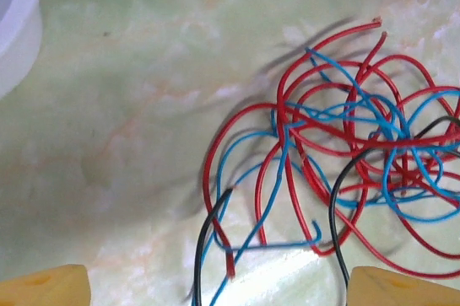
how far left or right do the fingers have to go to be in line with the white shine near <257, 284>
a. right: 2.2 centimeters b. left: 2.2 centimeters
a.
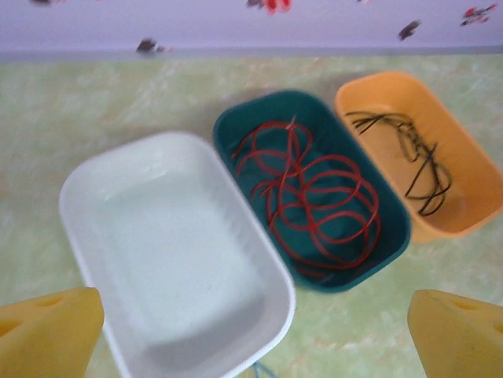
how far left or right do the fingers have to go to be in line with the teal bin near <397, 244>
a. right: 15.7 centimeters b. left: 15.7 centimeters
a.
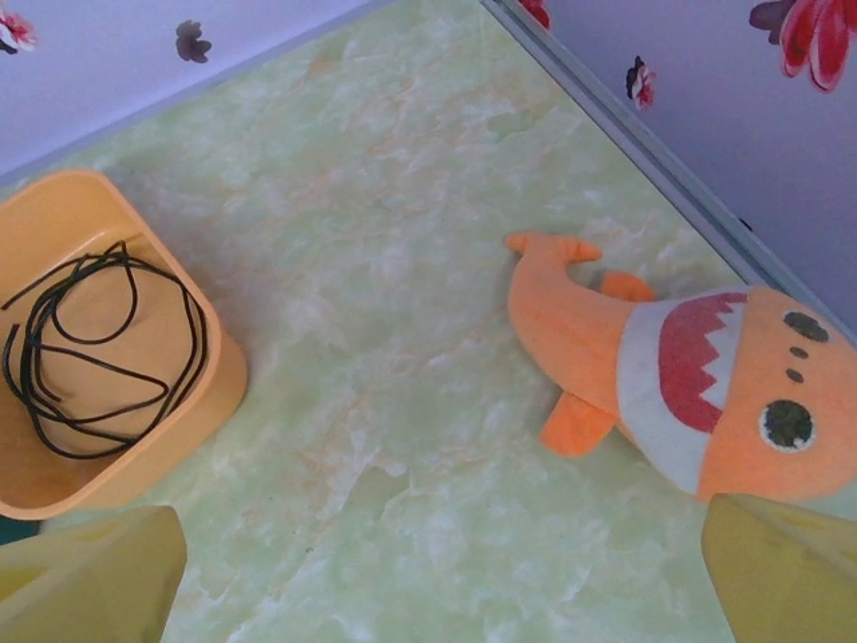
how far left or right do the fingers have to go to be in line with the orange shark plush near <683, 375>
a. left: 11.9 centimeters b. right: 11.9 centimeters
b.
